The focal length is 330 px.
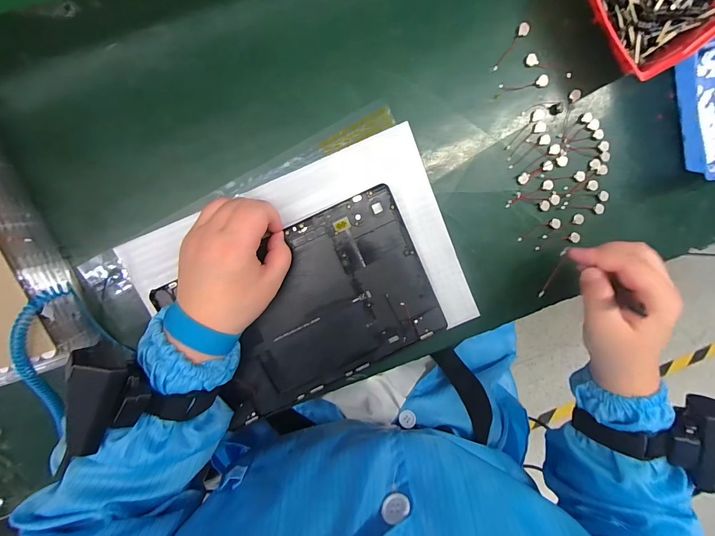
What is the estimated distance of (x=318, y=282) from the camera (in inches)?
12.35

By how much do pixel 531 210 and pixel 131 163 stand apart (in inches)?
14.63

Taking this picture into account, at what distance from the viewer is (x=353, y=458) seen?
0.258 m

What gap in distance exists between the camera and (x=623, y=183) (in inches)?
12.95

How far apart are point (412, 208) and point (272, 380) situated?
21.6 cm

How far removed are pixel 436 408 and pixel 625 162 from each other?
12.82 inches

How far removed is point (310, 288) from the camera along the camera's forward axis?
31.4 cm

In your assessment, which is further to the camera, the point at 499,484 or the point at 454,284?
the point at 454,284

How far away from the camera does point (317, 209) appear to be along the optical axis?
301 millimetres

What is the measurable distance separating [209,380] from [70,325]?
0.442ft

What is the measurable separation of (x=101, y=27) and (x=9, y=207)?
0.520 ft

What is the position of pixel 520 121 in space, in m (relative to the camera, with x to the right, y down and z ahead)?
(0.153, -0.138, 0.311)

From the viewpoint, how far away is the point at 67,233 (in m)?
0.288

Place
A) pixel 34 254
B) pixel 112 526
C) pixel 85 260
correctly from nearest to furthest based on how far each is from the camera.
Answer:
pixel 112 526
pixel 34 254
pixel 85 260

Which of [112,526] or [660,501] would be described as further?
[660,501]

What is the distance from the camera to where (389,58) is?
0.948ft

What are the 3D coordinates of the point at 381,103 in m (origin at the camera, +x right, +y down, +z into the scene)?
(0.022, -0.146, 0.293)

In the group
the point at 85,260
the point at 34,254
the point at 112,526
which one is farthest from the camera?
the point at 85,260

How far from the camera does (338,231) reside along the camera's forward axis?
1.009 ft

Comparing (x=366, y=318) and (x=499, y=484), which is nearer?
(x=499, y=484)

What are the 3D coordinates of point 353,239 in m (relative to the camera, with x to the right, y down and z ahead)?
(-0.004, -0.027, 0.310)

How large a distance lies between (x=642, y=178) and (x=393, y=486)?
0.373 metres

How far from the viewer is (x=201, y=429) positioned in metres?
0.264
